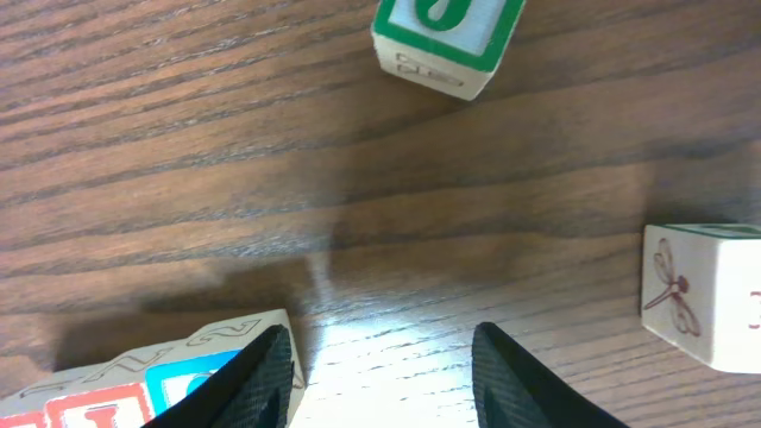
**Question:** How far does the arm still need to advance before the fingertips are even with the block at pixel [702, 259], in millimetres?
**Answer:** Around 6 millimetres to go.

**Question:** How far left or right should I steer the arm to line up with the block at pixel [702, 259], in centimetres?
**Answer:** It comes to 7.7 centimetres to the right.

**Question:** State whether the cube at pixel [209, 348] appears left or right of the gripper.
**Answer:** Left, as far as I can tell.

